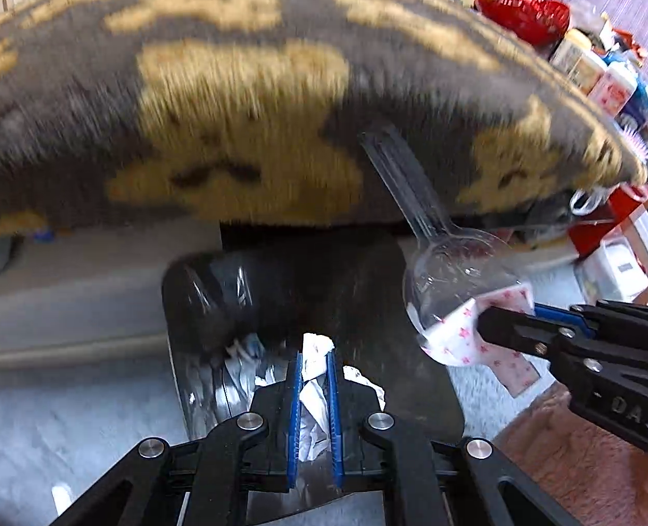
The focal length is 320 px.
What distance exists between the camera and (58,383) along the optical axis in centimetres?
31.6

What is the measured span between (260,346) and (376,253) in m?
0.118

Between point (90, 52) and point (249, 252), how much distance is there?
0.577 ft

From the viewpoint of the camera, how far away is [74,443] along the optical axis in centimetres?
28.6

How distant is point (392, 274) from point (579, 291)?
30.35 inches

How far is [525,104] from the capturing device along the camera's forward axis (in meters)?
0.147

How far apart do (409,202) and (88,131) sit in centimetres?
14.7

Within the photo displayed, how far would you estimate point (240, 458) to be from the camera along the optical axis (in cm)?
6.3

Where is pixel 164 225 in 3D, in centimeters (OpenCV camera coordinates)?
(-13.0, -3.2, 23.9)

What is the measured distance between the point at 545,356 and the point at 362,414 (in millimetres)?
86

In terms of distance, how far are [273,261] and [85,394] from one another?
0.356m

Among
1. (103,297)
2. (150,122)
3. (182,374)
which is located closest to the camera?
(150,122)

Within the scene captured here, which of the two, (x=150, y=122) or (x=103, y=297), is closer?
(x=150, y=122)

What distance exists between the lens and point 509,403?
1.569 ft

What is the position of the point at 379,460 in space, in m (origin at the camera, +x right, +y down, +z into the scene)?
(0.014, 0.048, 0.066)

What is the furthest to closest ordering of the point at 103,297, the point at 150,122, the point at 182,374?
the point at 103,297
the point at 182,374
the point at 150,122

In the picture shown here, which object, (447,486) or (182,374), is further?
(182,374)

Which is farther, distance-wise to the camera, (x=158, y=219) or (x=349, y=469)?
(x=158, y=219)

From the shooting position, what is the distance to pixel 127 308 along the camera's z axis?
257 millimetres

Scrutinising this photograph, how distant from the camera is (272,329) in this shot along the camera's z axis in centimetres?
21.9

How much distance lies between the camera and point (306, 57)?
104mm

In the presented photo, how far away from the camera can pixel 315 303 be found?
0.235m

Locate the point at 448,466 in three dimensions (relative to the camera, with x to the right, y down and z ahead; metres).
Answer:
(0.032, 0.050, 0.063)
